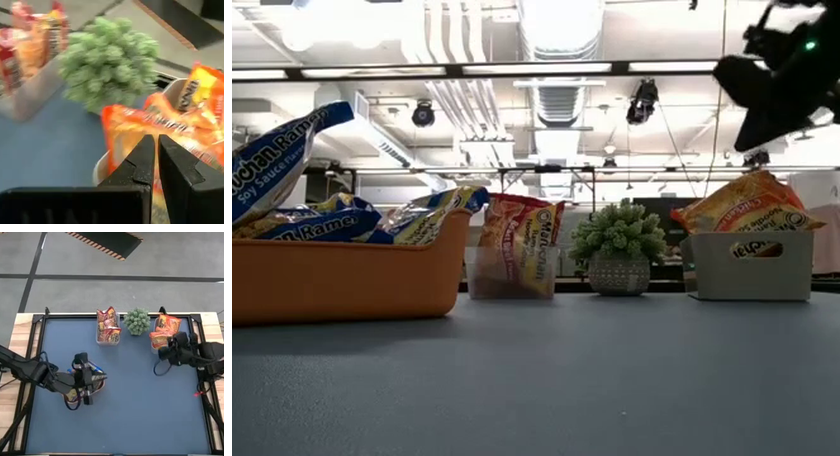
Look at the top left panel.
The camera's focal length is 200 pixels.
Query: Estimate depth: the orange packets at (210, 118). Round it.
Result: I'd say 21 centimeters.
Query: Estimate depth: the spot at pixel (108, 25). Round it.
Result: I'd say 26 centimeters.
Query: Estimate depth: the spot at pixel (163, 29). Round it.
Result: I'd say 204 centimeters.
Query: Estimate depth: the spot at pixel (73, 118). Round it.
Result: I'd say 35 centimeters.
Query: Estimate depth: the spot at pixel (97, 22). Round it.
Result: I'd say 28 centimeters.
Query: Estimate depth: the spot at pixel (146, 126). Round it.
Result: I'd say 19 centimeters.
